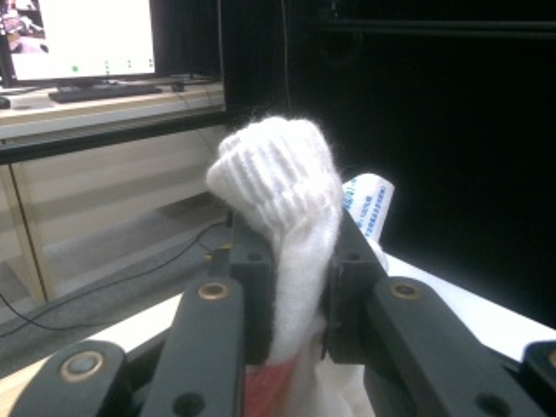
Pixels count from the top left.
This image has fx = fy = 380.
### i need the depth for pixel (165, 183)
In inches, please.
Looks like 67.3 inches.

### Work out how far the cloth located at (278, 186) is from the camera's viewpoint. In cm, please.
It's 8.4 centimeters away.

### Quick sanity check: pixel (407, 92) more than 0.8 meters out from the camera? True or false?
true

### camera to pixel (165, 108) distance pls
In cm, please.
Around 152.7 centimeters.

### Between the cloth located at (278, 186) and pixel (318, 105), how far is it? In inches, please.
roughly 59.9 inches

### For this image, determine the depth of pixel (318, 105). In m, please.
1.539 meters or so.

